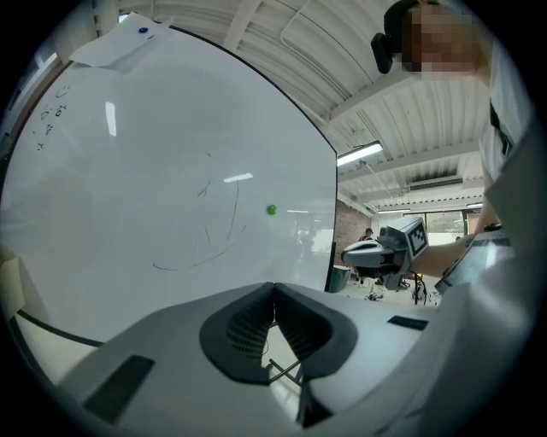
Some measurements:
Depth of the point at (317, 206) from the viewer?
A: 577 millimeters
B: 369 millimeters
C: 236 millimeters
D: 151 millimeters
A

Depth of the point at (159, 276) from the viewer?
A: 190 millimeters
B: 120 millimeters
A

Depth of the point at (202, 186) from the viewer?
A: 63 millimeters
B: 255 millimeters
C: 126 millimeters
B

Depth of the point at (322, 145) from the viewer?
A: 261 millimeters
B: 168 millimeters
C: 406 millimeters
D: 632 millimeters
D

Depth of the point at (185, 268) from the viewer?
A: 75 millimeters
B: 43 millimeters
C: 131 millimeters
D: 229 millimeters
D

Depth of the point at (179, 224) from the viewer?
A: 487 millimeters
B: 103 millimeters
C: 223 millimeters
C

What's the depth of the point at (233, 279) in this frame?
A: 304 millimeters
B: 589 millimeters
C: 156 millimeters
D: 1142 millimeters
A

